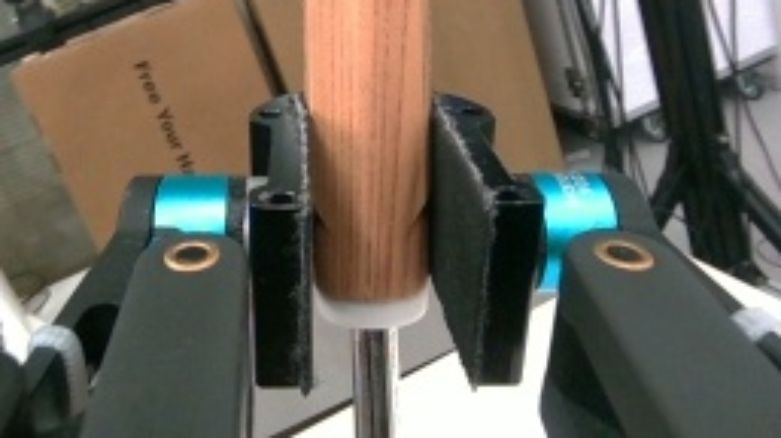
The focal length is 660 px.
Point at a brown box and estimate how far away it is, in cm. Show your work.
Position in the image: (144, 92)
Endpoints: (57, 156), (256, 58)
Size in pixels = √((256 − 57)² + (156 − 58)²) = 222 px
True size ≈ 61.1 cm
Distance = focal length × true size / size in pixels = 660 × 61.1 / 222 = 181.6 cm
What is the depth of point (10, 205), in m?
2.555
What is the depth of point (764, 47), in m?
2.158
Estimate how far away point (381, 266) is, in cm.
9.7
